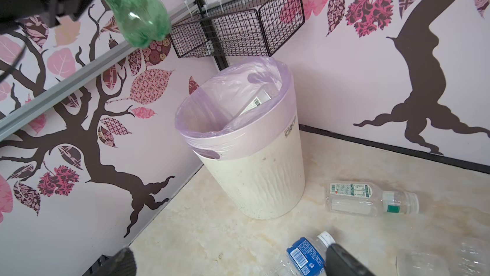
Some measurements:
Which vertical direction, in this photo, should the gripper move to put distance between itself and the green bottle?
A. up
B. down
B. down

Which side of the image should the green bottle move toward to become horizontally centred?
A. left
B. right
B. right

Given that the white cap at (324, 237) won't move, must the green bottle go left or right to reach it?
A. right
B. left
A. right

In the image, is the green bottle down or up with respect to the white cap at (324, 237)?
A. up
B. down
A. up

